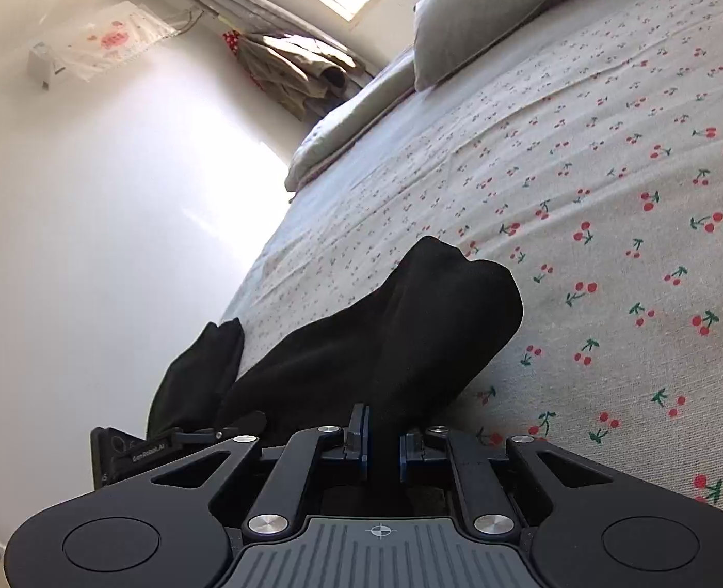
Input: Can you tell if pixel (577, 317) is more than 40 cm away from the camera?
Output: no
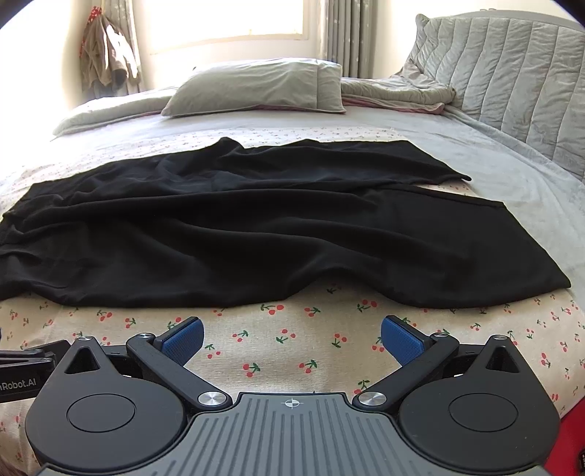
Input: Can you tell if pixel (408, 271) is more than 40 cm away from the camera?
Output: no
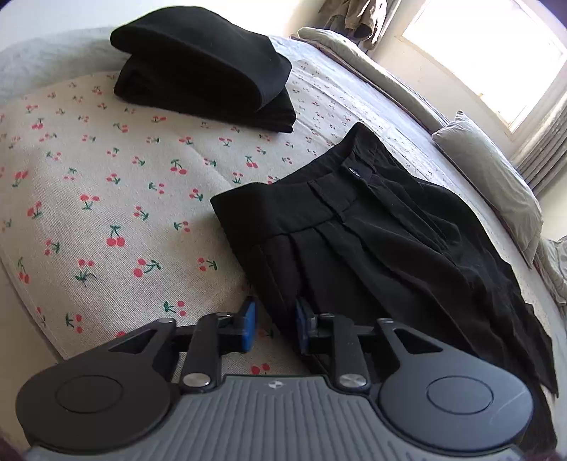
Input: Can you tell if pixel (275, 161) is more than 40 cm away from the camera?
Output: no
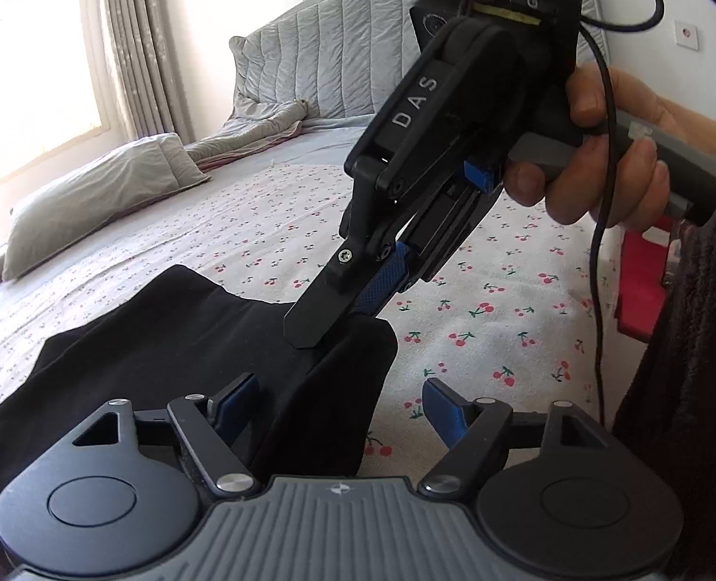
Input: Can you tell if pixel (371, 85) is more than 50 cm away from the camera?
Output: yes
